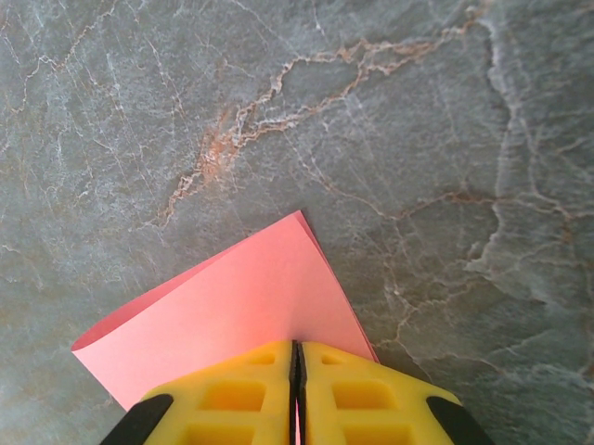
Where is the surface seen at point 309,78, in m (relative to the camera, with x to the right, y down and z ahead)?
(0.002, -0.027, 0.069)

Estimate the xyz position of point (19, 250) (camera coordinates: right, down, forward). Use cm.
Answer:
(-14.7, 1.6, 18.8)

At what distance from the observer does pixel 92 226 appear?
0.135 m

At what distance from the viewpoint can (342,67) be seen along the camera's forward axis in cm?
6.5

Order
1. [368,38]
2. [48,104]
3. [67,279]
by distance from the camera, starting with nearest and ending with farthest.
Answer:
[368,38] < [48,104] < [67,279]

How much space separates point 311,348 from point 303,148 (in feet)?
0.146

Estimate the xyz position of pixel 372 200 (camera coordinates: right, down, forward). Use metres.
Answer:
(0.014, -0.004, 0.070)

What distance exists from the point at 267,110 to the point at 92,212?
0.091m

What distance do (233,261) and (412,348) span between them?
0.153 feet

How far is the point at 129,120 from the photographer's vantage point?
10.4 cm

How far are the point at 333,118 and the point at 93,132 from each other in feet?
0.288

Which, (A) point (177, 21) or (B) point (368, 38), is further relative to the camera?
(A) point (177, 21)

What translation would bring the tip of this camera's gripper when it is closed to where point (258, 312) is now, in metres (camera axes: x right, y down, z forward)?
(-0.011, -0.011, 0.000)

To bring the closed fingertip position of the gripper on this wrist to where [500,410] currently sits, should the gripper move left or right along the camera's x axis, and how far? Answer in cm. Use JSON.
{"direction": "right", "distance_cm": 3.7}

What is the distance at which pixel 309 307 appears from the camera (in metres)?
0.085

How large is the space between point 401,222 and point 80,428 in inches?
10.00

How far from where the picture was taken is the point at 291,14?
0.068 metres

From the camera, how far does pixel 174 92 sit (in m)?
0.090

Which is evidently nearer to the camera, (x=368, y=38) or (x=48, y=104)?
(x=368, y=38)

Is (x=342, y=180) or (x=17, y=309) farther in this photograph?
(x=17, y=309)

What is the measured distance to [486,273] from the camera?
62 mm

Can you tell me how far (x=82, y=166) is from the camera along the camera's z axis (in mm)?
127

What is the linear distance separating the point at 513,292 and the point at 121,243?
12.0 cm

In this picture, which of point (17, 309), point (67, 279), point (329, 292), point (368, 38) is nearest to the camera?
point (368, 38)

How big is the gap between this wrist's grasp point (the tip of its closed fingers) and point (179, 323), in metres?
0.042

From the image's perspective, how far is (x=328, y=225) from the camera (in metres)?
0.077

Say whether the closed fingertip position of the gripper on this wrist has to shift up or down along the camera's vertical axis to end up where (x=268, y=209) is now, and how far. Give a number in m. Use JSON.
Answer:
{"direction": "up", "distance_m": 0.037}
